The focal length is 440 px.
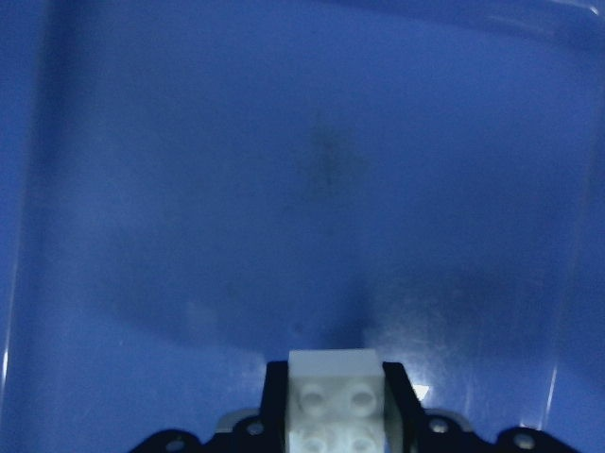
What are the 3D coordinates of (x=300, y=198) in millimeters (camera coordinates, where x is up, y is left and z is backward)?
(12, 2, -171)

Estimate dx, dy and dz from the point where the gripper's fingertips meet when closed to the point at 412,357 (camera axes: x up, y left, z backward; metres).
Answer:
(0.005, -0.031, -0.017)

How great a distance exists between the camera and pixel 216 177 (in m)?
0.17

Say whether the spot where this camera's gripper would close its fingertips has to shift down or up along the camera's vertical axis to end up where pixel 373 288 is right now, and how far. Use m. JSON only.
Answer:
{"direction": "up", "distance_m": 0.034}

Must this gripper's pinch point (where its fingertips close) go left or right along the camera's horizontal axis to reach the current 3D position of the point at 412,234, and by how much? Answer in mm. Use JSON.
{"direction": "right", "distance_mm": 30}

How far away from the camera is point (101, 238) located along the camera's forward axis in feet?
0.54

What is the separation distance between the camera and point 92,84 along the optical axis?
0.16m

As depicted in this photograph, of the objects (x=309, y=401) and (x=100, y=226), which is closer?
(x=309, y=401)

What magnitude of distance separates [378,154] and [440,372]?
0.09 metres

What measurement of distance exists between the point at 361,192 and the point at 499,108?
2.55 inches

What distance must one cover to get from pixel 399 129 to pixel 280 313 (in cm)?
8.6

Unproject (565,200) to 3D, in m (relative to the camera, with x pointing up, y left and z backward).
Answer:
(0.011, -0.106, -0.178)

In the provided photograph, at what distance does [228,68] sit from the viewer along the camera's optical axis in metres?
0.17

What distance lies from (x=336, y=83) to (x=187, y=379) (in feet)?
0.42

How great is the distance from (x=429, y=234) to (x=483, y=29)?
8.3 centimetres

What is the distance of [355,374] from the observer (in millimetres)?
134

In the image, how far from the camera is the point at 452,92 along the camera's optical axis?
0.567ft

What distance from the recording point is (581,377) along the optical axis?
17.1cm

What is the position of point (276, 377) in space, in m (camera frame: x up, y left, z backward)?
(-0.046, 0.009, -0.134)

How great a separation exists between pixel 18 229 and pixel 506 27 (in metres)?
0.20

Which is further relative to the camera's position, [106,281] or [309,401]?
[106,281]

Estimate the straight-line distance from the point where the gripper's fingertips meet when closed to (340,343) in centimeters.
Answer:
1.8

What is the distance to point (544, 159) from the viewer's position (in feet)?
0.58

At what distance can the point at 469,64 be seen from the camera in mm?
173
